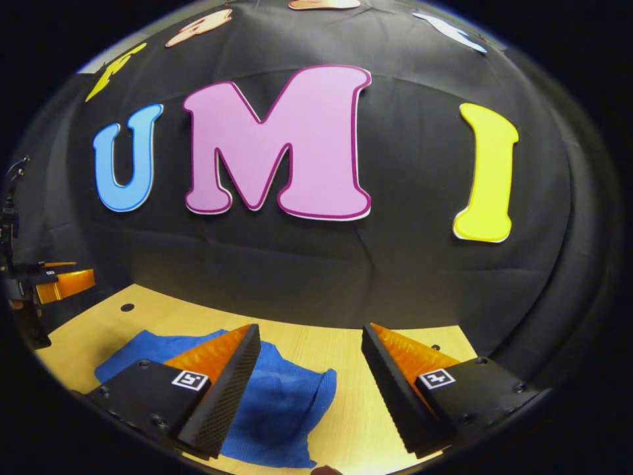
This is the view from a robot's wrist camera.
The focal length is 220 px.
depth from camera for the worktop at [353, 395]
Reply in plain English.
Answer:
0.273 m from the camera.
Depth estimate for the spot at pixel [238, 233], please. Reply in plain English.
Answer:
I'd estimate 0.395 m.
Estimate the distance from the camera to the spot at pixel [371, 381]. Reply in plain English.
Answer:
About 0.305 m from the camera.
